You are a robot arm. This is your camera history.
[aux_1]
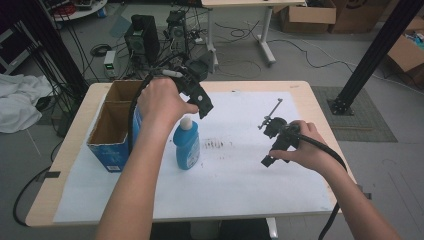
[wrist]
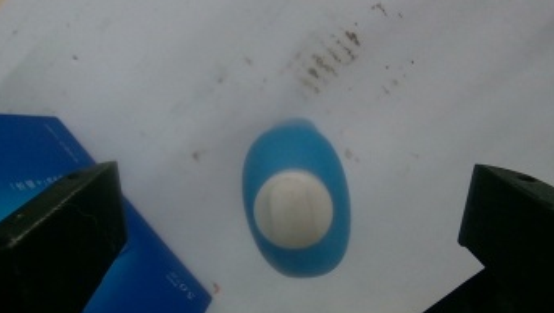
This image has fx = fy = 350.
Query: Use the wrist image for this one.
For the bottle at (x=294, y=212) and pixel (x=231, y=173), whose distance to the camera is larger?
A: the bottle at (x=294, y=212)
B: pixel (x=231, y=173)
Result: B
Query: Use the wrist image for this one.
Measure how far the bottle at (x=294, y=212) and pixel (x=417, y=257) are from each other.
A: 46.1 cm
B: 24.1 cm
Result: B
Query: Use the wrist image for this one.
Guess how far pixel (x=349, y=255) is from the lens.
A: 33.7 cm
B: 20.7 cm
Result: A
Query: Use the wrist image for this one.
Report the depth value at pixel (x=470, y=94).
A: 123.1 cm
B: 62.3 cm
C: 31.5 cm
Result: C
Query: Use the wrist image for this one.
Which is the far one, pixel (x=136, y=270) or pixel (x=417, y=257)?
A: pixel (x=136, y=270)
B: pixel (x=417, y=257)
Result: B
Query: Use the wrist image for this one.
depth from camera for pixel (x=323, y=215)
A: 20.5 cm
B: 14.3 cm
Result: B
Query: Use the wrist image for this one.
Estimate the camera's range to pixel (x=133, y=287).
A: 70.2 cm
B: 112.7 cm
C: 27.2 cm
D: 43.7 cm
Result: C
